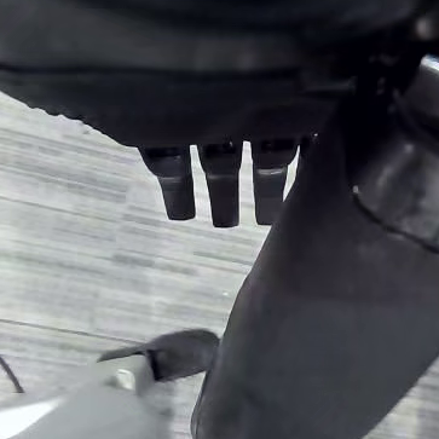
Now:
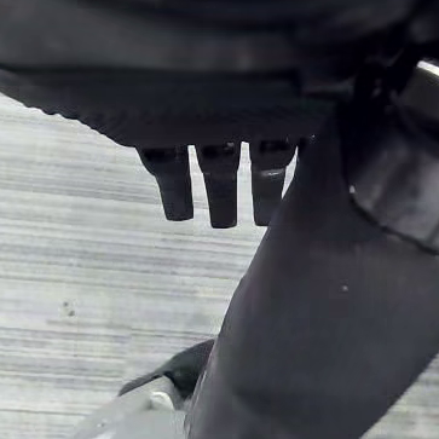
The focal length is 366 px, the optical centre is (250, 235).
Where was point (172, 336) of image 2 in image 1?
hidden
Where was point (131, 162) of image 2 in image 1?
hidden
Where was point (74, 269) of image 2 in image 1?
hidden
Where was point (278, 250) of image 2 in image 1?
on the gripper
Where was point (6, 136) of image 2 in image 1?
out of view
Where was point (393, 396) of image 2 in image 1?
on the gripper
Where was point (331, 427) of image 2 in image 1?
on the gripper
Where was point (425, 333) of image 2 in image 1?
on the gripper
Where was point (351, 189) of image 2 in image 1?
on the gripper
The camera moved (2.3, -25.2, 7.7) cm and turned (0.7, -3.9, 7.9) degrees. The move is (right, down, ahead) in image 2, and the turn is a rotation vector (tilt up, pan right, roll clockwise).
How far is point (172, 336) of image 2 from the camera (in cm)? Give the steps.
In image 1: hidden, so can't triangulate
Depth ≈ 58.4 cm
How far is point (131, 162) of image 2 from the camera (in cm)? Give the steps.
In image 1: hidden, so can't triangulate
Depth ≈ 64.4 cm
